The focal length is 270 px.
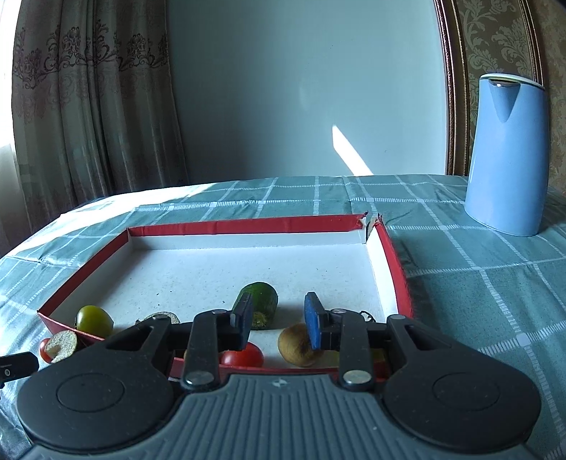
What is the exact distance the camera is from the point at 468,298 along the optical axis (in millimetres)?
189

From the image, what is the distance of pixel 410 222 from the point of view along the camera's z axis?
332 millimetres

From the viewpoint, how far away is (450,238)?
11.26 inches

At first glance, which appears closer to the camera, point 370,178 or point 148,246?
point 148,246

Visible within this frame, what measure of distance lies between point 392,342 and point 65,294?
290mm

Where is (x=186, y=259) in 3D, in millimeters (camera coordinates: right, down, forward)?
(-111, 34, 292)

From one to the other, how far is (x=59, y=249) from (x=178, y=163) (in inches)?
38.55

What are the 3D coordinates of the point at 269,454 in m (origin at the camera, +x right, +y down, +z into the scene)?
(-0.002, 0.039, 0.035)

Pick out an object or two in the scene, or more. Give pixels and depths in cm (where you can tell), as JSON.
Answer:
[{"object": "plain pale wall", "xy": [300, 85], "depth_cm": 93.3}, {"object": "red tray", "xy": [389, 261], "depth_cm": 21.6}, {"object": "light blue kettle", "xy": [506, 157]}, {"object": "cucumber chunk", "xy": [258, 304]}]

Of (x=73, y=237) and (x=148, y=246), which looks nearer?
(x=148, y=246)

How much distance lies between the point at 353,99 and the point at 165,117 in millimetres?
882

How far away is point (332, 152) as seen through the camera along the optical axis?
999 mm

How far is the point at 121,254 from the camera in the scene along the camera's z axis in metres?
0.30

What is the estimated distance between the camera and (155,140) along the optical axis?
1108 millimetres

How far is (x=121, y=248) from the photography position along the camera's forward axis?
30.2 cm

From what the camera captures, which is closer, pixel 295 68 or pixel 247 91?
pixel 295 68

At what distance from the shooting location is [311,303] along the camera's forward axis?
4.60 inches

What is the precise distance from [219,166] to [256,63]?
0.51m
